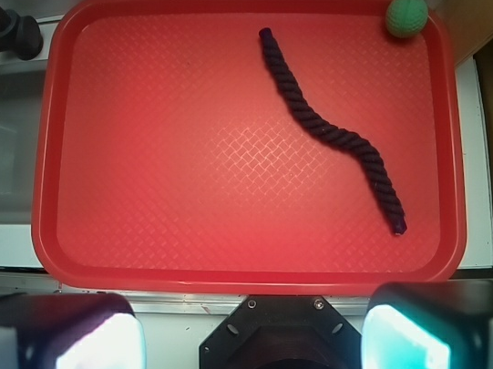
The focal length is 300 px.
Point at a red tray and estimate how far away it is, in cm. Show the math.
Location: (148, 264)
Opposite edges: (39, 139), (459, 144)
Size in pixels = √((459 - 39)² + (144 - 139)²) = 420 px
Actual size ≈ 41.4 cm
Depth = focal length × actual size / size in pixels = 300 × 41.4 / 420 = 29.6 cm
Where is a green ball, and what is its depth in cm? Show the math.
Location: (407, 15)
Opposite edges: (385, 16), (427, 16)
Size in pixels = 427 - 385 = 42 px
Actual size ≈ 4.0 cm
Depth = focal length × actual size / size in pixels = 300 × 4.0 / 42 = 28.6 cm
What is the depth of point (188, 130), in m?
0.300
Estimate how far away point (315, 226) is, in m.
0.285
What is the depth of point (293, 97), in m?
0.292
